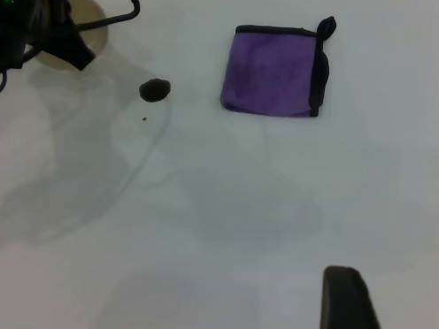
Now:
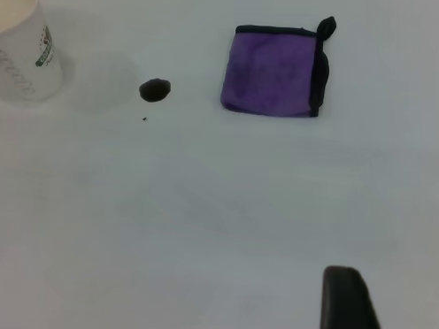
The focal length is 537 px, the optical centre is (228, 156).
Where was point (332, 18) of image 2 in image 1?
[332, 18]
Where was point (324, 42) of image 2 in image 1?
[324, 42]
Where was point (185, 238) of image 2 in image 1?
[185, 238]
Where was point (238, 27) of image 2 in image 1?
[238, 27]
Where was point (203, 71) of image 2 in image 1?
[203, 71]
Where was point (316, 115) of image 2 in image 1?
[316, 115]
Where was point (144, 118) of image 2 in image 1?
[144, 119]
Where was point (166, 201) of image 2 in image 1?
[166, 201]
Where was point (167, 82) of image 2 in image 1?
[167, 82]
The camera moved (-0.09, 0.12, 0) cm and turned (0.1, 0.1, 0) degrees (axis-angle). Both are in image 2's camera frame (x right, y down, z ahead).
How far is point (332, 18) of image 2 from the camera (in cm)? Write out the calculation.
Match in image 1: (332, 18)
Lens distortion: small
Without the rotation = (332, 18) rotated by (-0.1, -0.1, 0) degrees = (331, 19)
Parallax in x = 331 - 332 = -1 px, too small to triangulate
Depth ≈ 64.5 cm
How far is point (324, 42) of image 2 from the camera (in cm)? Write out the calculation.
Match in image 1: (324, 42)
Lens distortion: small
Without the rotation = (324, 42) rotated by (-0.1, -0.1, 0) degrees = (323, 43)
Parallax in x = 323 - 324 = -1 px, too small to triangulate
Depth ≈ 62.6 cm
